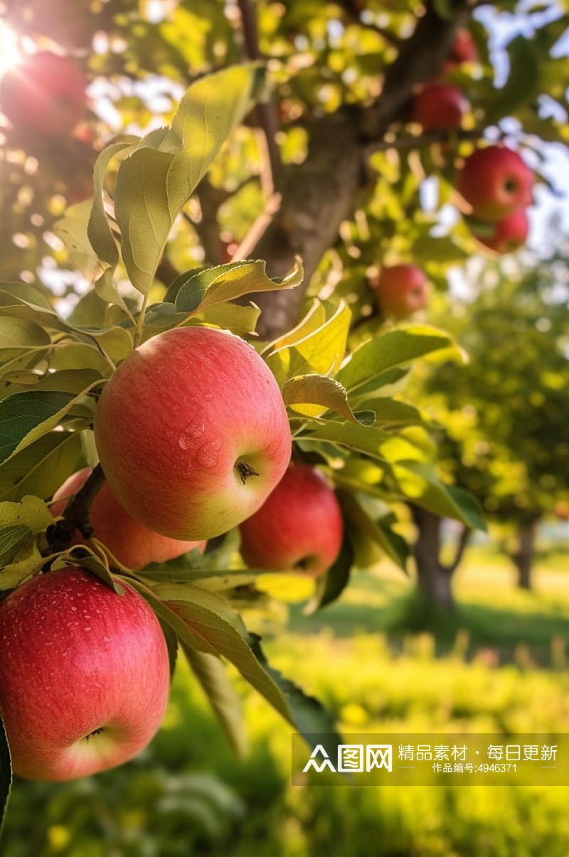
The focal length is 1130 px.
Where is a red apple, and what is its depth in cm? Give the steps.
Position in the image: (193, 433)
Edges: (186, 539), (200, 328)
Apparent size = sqrt((200 - 186)^2 + (539 - 328)^2) = 211 px
True size: about 7.6 cm
Depth = focal length * true size / apparent size = 1130 * 7.6 / 211 = 40.7 cm
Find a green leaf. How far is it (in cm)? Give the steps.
Position in the image: (176, 164)
Edges: (124, 260), (240, 65)
Apparent size = sqrt((240 - 124)^2 + (260 - 65)^2) = 227 px
True size: about 8.4 cm
Depth = focal length * true size / apparent size = 1130 * 8.4 / 227 = 41.8 cm
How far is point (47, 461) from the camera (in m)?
0.432
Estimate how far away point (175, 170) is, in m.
0.412
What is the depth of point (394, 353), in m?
0.473
